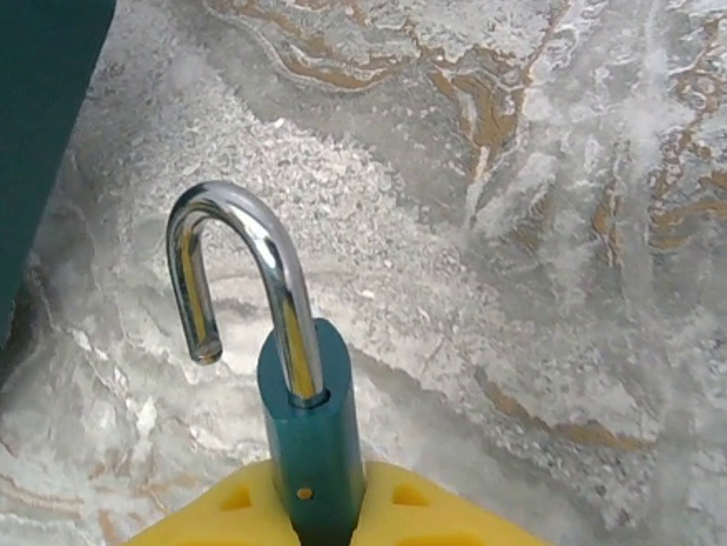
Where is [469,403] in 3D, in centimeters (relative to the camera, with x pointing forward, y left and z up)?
(15.3, -2.4, -3.0)

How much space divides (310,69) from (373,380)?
0.09 m

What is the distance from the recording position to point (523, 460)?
0.483 feet

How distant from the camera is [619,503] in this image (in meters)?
0.14

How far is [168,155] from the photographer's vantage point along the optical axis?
19.2cm

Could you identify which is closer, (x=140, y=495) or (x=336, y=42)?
(x=140, y=495)

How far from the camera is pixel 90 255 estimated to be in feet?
0.62

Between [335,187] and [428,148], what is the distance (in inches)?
1.06

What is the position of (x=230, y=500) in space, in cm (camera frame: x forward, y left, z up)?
(8.2, 1.7, -2.9)

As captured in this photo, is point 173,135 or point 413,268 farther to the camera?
point 173,135

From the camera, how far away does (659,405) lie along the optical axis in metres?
0.14

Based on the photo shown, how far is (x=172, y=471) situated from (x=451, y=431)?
0.07m

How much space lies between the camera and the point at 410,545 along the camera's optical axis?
7.3 centimetres

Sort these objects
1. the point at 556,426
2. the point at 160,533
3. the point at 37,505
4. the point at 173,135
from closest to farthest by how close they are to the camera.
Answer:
the point at 160,533 < the point at 556,426 < the point at 37,505 < the point at 173,135

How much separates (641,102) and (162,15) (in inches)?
5.81

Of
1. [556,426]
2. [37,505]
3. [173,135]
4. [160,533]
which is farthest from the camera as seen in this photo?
[173,135]

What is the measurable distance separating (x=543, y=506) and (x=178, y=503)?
0.290 feet

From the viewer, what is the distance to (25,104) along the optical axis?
0.14 meters

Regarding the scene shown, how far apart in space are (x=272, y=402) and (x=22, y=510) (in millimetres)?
138

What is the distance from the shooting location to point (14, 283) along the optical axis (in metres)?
0.16

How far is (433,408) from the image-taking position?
0.15m

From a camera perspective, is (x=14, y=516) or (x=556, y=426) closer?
(x=556, y=426)

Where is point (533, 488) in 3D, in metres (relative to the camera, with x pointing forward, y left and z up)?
(0.145, -0.037, -0.047)
